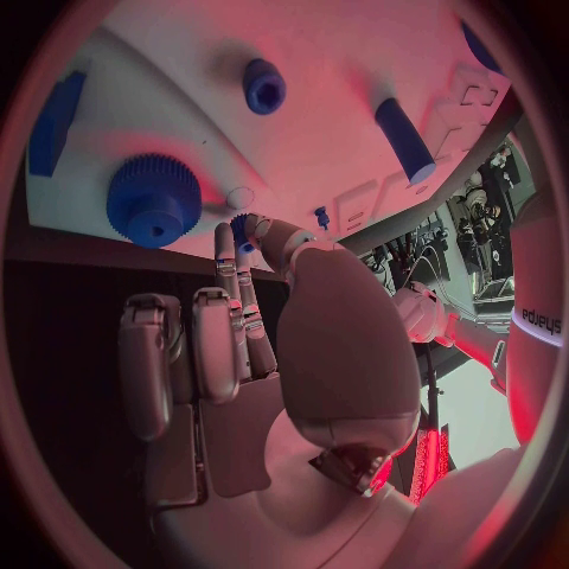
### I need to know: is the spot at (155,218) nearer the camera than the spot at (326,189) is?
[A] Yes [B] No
A

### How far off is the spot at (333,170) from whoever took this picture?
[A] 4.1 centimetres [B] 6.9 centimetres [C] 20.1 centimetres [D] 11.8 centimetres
D

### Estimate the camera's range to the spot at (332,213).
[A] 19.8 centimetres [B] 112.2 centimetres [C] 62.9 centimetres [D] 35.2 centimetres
A

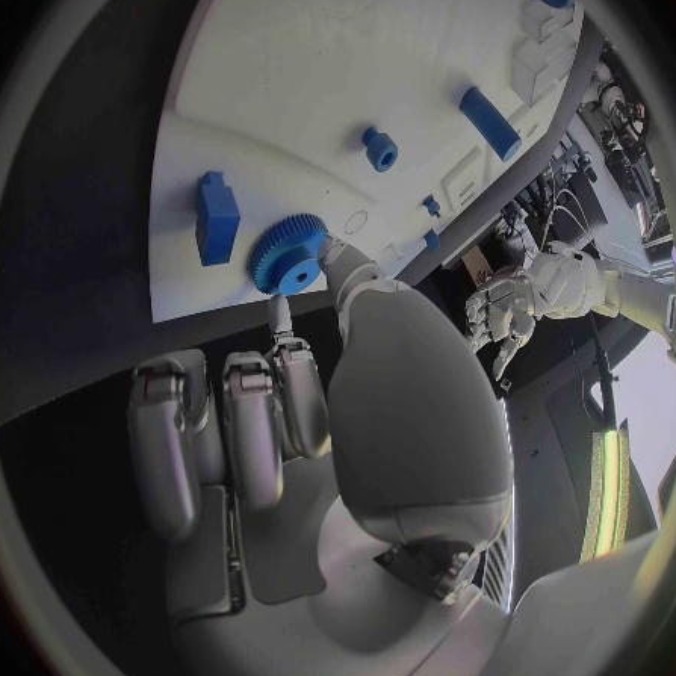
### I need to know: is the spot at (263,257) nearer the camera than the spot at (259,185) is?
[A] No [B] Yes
A

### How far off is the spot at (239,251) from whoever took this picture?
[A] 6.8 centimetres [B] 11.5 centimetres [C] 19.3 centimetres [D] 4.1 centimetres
B

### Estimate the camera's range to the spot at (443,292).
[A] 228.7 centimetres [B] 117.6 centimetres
A

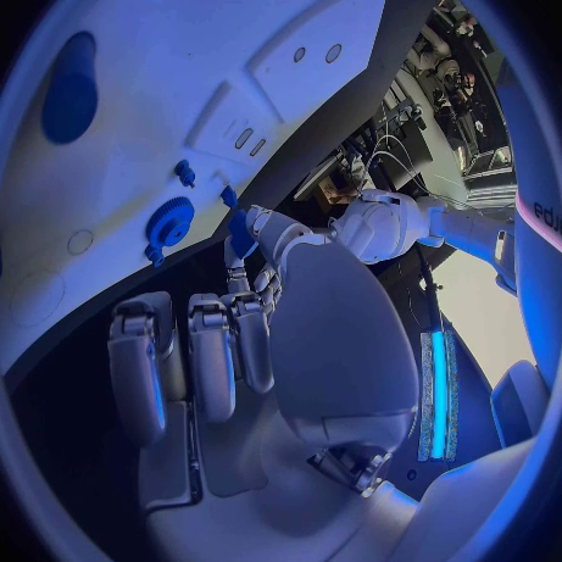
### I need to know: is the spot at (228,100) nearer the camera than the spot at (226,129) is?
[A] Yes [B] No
A

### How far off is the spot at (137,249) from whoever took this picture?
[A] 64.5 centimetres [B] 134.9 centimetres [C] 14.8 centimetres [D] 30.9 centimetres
C

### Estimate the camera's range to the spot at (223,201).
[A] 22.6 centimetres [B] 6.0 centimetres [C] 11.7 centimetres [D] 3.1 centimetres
A

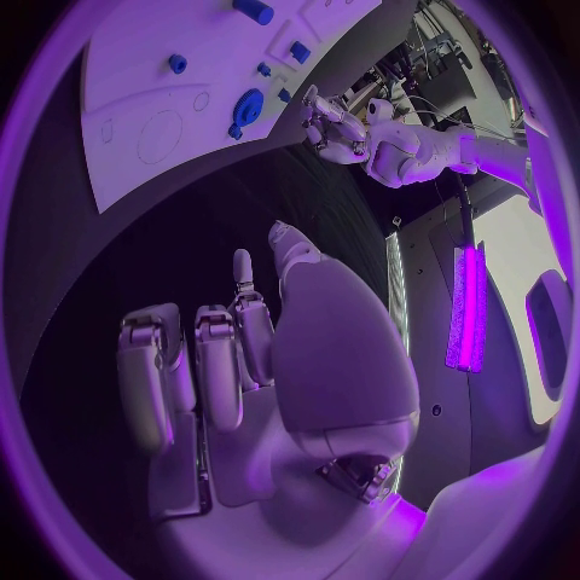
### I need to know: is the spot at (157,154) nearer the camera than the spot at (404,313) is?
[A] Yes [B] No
A

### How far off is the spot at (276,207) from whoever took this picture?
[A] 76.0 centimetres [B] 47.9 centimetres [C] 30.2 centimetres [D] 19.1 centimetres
A

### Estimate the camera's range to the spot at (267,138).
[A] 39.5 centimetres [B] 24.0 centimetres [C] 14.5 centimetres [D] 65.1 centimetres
A

